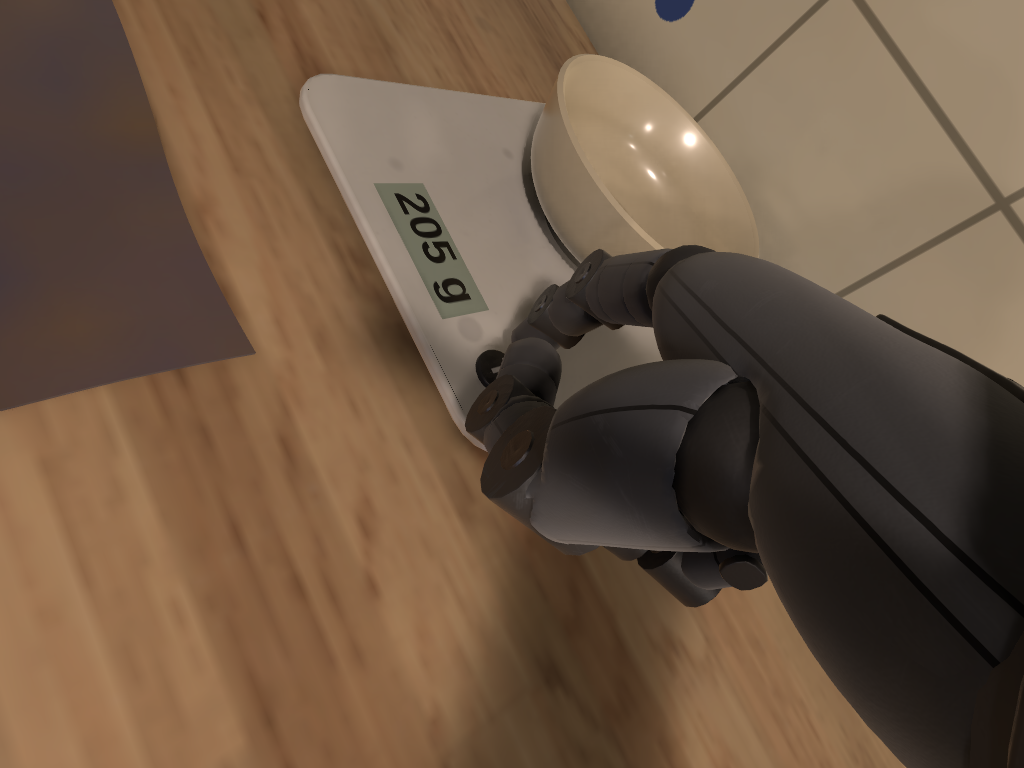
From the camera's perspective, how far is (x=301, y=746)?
0.156 m

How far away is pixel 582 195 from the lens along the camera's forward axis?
0.237 m

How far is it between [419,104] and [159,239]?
0.131 metres

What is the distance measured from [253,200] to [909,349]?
211 millimetres

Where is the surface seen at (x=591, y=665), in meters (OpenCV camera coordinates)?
(0.028, 0.100, 0.217)

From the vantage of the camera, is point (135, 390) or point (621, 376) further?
point (135, 390)

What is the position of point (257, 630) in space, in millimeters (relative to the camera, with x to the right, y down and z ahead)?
(-67, 65, 162)

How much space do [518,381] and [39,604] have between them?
0.396ft

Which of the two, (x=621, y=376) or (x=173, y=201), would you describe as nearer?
(x=621, y=376)

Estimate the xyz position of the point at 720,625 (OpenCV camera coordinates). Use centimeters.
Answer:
(9.0, 10.4, 26.5)

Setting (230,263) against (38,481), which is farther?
(230,263)

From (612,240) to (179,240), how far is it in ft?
0.499

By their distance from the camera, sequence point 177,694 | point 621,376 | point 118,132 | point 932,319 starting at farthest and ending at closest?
point 932,319 > point 118,132 > point 177,694 > point 621,376

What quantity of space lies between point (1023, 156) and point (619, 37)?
0.855ft

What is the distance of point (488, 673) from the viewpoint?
0.635 feet

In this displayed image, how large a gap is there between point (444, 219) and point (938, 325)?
0.289m

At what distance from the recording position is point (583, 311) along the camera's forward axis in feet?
0.598

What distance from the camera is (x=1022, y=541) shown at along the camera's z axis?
5.2 centimetres

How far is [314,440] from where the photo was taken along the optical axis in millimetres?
194

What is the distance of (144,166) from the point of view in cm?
19.9

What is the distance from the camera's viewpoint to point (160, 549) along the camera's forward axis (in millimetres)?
157

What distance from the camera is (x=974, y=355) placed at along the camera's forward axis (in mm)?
340

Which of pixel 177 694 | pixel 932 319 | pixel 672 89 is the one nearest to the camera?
pixel 177 694
